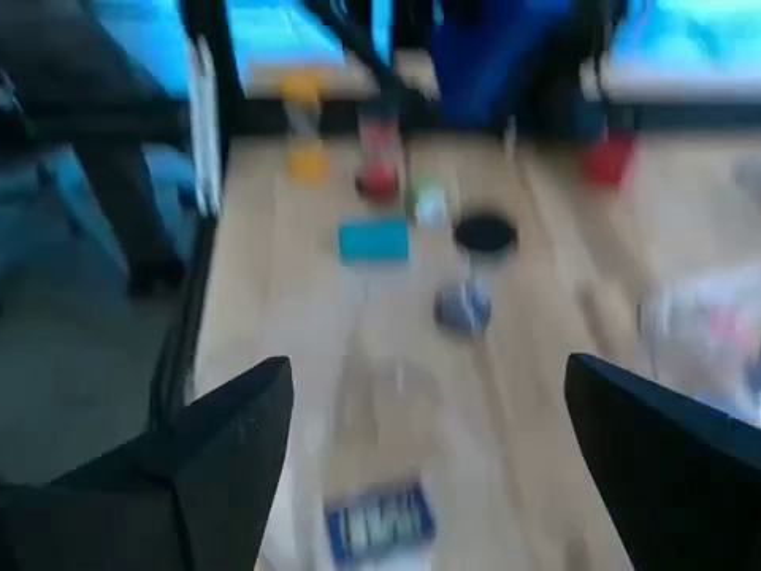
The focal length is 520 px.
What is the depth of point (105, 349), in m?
1.28
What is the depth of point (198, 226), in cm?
47.7
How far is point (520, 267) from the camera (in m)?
0.47
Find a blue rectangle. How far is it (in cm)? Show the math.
Position in the image: (378, 522)
Endpoints: (329, 538), (429, 508)
Span in the image = sqrt((429 - 329)^2 + (538 - 508)^2) = 104 px
True span ≈ 6.3 cm
Depth = focal length * true span / span in the image = 520 * 6.3 / 104 = 31.5 cm
